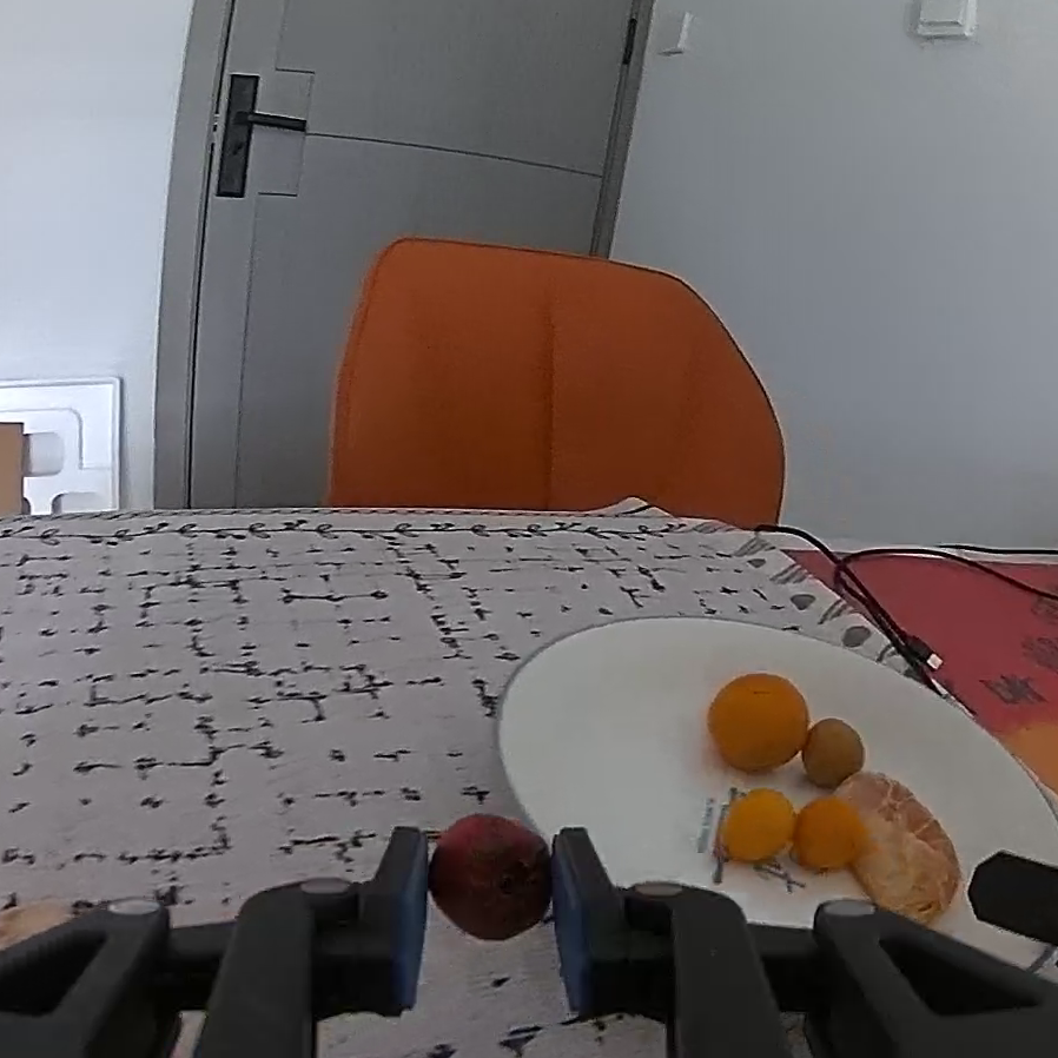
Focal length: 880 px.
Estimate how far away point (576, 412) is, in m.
0.828
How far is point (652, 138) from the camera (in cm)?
150.4
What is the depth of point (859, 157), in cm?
102.6
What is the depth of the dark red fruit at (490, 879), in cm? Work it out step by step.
Physical size ≈ 2.0 cm
Endpoints: (490, 815), (490, 940)
Apparent size = 940 - 815 = 125 px
Distance from the camera = focal length × physical size / apparent size = 880 × 2.0 / 125 = 14.1 cm
